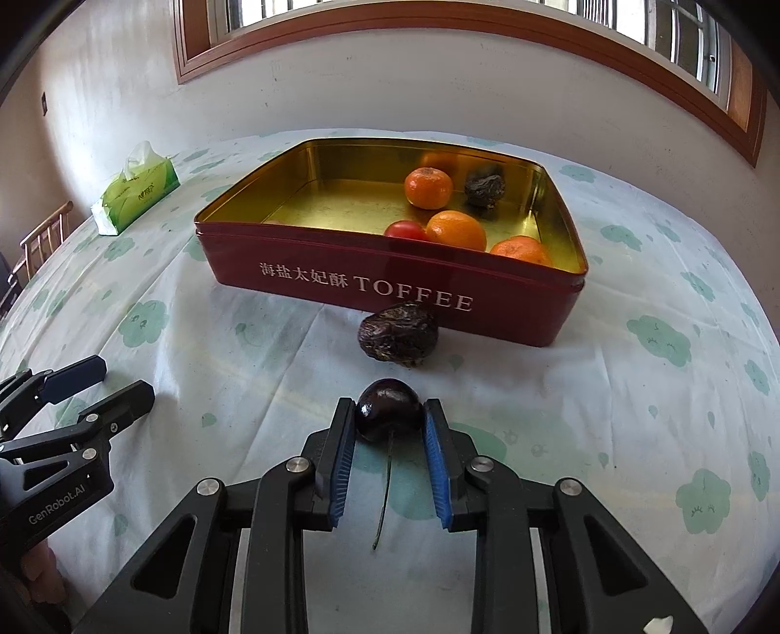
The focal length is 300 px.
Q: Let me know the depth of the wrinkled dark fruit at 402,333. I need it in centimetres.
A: 12.6cm
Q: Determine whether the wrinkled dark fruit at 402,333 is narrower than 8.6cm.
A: yes
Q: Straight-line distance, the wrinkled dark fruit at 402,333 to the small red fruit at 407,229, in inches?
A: 3.1in
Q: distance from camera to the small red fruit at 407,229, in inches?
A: 6.8in
